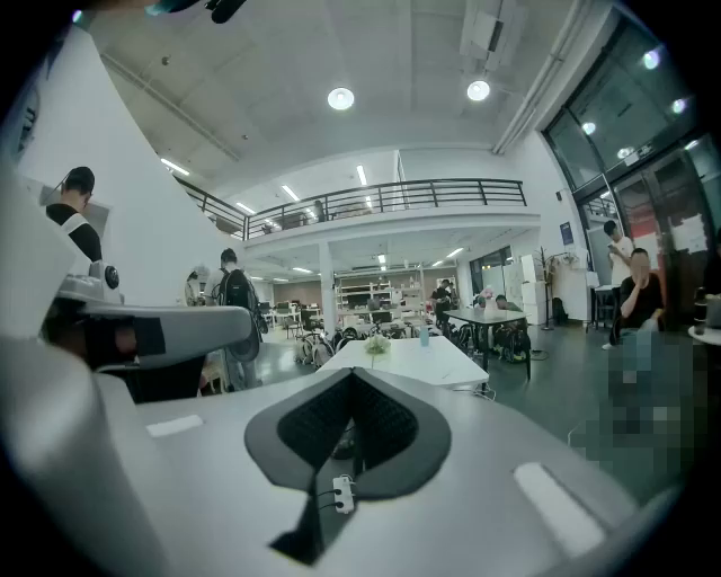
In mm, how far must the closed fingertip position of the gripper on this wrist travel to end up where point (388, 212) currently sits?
3685

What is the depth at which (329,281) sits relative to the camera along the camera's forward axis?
11.916 feet

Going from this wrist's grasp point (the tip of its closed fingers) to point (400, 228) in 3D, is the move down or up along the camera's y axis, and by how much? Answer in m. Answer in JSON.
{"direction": "up", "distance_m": 1.236}

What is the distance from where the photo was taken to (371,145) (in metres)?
3.65

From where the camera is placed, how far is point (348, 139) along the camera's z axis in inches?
142.04

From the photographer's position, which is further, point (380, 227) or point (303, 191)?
point (303, 191)

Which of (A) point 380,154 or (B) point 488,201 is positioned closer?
(B) point 488,201

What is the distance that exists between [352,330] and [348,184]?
5592mm

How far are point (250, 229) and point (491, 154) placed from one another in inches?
287.44

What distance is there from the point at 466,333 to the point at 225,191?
25.430ft

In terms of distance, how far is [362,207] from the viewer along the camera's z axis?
3.79 meters

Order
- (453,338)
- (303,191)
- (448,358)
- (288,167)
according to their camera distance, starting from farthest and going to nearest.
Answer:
(303,191) → (288,167) → (453,338) → (448,358)

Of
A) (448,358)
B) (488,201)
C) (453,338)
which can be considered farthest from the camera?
(488,201)

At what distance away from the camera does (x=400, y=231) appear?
3.41 metres

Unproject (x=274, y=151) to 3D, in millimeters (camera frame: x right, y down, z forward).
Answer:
(-2370, -3787, 3821)

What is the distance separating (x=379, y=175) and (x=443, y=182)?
9.854 feet

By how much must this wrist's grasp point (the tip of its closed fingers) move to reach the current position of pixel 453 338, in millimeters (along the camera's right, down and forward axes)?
(1677, 892, 2556)

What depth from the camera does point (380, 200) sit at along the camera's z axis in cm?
367.2

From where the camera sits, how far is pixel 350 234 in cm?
360.1

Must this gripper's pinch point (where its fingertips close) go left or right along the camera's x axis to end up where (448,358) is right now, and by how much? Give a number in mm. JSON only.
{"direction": "right", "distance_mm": 450}

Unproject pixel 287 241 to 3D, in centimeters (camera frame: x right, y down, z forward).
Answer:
(-169.1, -103.8, 388.7)

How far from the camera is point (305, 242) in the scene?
3797 mm

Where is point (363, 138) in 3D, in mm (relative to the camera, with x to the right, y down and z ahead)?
(147, -3773, 3577)

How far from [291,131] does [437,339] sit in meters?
5.64

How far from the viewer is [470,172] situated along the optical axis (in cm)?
337.8

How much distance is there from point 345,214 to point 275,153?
9.430 feet

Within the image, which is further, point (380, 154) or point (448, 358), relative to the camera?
point (380, 154)
